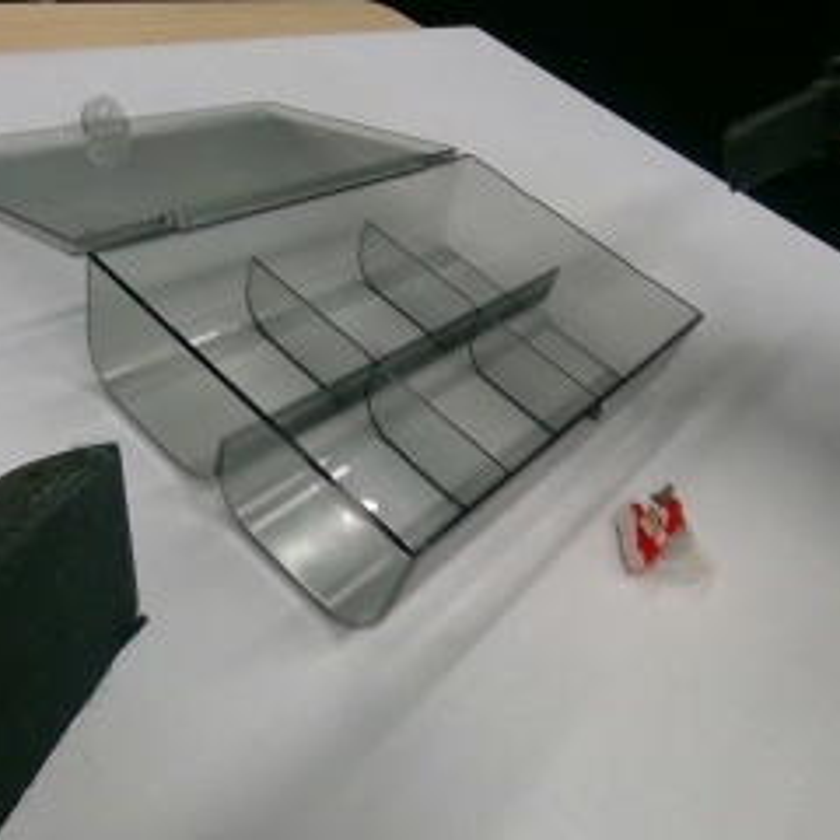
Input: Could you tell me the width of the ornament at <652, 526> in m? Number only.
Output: 0.023
